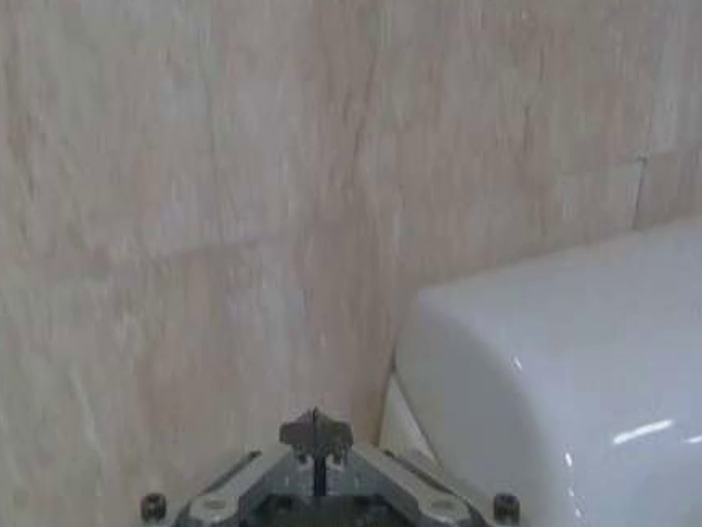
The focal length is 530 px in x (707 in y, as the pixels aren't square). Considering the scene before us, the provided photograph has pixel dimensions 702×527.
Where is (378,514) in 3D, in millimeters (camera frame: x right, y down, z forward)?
(6, 45, 128)

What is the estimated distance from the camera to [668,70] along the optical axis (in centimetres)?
37.6

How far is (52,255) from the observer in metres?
0.27

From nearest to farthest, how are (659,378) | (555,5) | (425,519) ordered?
1. (425,519)
2. (659,378)
3. (555,5)

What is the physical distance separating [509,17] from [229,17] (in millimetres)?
166

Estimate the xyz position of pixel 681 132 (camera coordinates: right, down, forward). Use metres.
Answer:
(0.230, -0.069, 0.396)

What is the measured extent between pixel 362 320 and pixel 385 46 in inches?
5.13

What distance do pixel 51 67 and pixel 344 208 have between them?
0.558 feet

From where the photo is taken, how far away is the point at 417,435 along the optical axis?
0.956 ft

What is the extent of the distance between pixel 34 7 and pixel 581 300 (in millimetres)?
282

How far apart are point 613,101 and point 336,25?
19.8cm

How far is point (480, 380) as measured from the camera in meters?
0.24

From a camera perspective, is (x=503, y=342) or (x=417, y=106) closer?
(x=503, y=342)

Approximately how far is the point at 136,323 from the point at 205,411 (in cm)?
6.4

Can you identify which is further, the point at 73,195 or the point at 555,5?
the point at 555,5

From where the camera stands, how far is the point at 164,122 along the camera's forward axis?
27.4cm

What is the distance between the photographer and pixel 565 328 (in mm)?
244

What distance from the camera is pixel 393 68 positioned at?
1.016 ft

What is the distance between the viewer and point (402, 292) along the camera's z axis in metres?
0.36

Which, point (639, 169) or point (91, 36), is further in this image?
point (639, 169)

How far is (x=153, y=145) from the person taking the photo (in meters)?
0.28

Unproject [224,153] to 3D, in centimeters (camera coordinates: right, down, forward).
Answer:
(-7.1, -4.6, 29.0)

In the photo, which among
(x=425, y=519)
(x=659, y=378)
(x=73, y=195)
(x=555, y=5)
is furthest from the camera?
(x=555, y=5)
